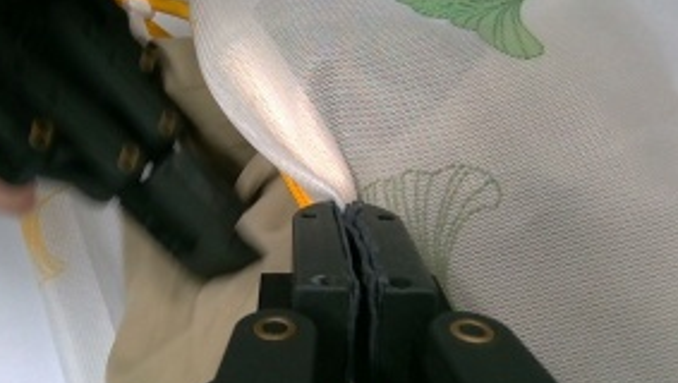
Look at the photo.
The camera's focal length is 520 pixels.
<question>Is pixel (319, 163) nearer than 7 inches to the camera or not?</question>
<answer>Yes.</answer>
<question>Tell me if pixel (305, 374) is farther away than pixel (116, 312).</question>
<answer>No.</answer>
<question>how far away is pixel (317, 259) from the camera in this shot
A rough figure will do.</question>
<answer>About 3 inches.</answer>
